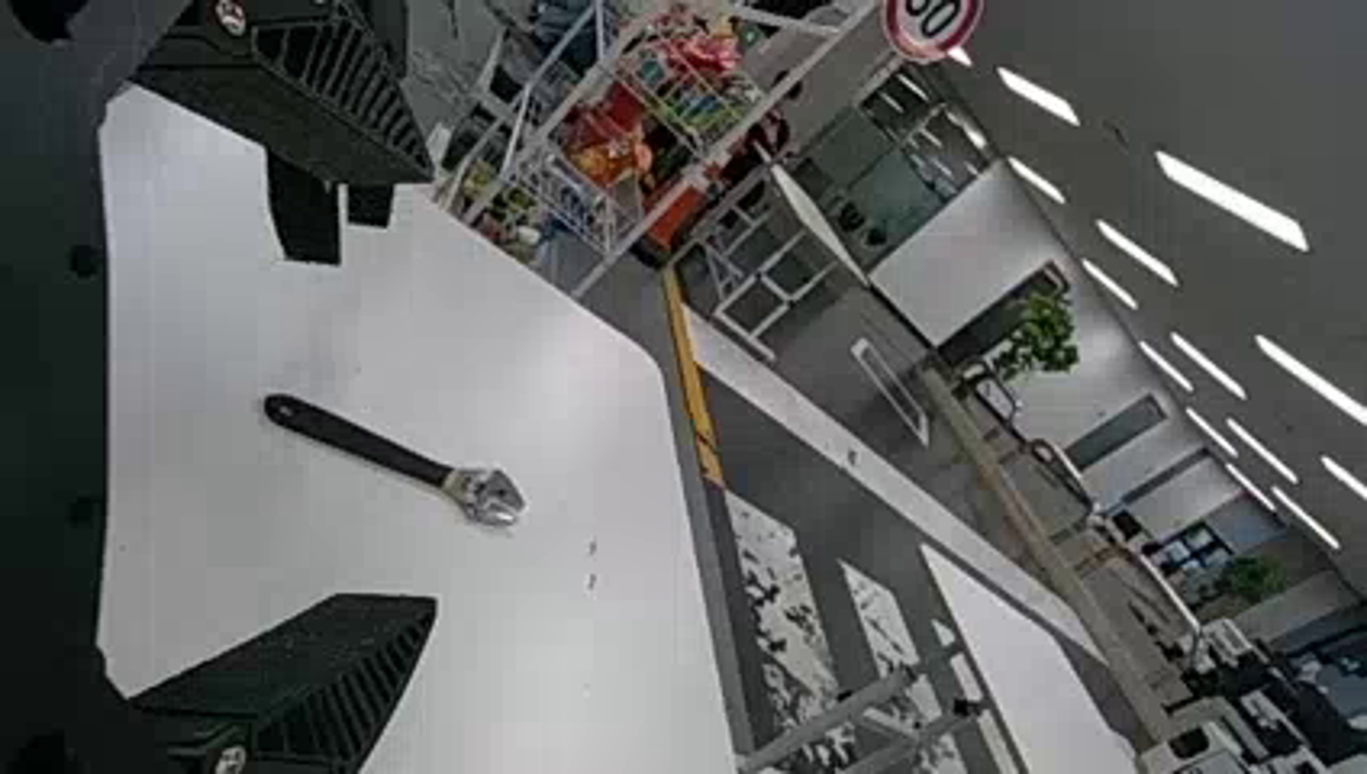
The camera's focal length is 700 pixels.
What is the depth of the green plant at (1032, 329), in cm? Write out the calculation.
Actual span ≈ 71.6 cm
Opposite edges: (1028, 299), (1038, 369)
Span in the image = sqrt((1038 - 1028)^2 + (369 - 299)^2) = 71 px
Distance = focal length * actual span / span in the image = 700 * 71.6 / 71 = 705.9 cm
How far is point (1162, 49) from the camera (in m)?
3.785
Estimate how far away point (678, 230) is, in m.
3.861
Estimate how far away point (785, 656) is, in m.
2.145
